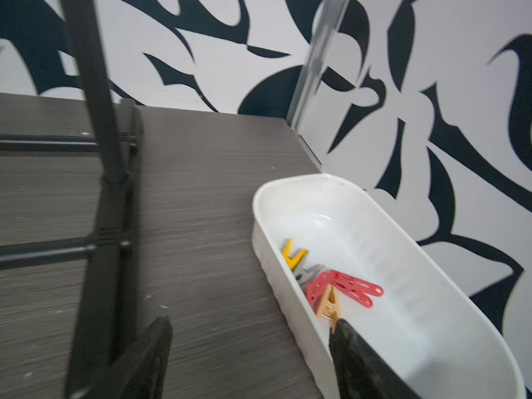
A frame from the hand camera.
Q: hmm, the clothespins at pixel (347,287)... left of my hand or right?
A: I'd say right.
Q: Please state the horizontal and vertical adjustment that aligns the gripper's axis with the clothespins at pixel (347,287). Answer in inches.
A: It's 4.0 inches to the right and 4.2 inches down in the gripper's frame.
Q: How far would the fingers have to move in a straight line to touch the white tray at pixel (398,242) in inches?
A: That's about 9.5 inches.
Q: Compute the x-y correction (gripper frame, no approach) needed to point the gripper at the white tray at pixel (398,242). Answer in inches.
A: The alignment correction needed for the white tray at pixel (398,242) in the end effector's frame is 6.6 inches to the right and 2.9 inches down.
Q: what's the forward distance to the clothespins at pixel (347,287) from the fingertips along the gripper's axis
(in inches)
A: Still 4.9 inches.
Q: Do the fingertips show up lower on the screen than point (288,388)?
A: No.
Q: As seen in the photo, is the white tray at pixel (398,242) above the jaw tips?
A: Yes.
